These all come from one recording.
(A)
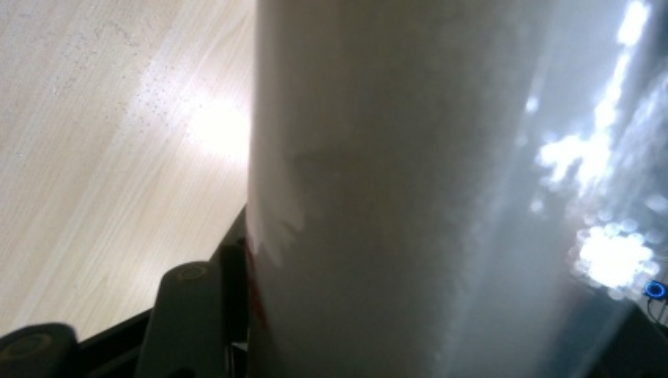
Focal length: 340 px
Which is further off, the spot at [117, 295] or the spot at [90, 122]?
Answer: The spot at [117, 295]
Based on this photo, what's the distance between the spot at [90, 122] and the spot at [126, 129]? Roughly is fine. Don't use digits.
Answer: Three centimetres
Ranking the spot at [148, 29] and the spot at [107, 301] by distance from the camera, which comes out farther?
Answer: The spot at [107, 301]
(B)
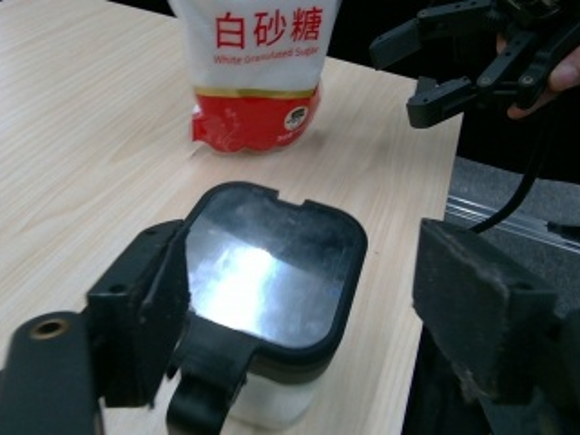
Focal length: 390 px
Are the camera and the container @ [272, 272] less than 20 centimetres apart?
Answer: Yes
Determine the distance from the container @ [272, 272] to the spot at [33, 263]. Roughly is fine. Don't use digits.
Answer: Eighteen centimetres
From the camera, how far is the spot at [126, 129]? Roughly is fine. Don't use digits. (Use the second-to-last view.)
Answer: Twenty-one centimetres
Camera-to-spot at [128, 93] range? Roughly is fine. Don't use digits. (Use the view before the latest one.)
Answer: Twenty centimetres
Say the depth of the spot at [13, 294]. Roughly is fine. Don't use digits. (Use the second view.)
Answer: Twenty-two centimetres
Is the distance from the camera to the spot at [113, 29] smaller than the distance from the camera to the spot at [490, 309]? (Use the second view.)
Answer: No
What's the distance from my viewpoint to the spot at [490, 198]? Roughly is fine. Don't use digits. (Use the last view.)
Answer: One hundred four centimetres
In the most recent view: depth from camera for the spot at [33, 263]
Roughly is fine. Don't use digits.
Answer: Twenty-three centimetres
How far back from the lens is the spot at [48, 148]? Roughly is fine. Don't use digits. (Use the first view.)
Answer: Seventeen centimetres
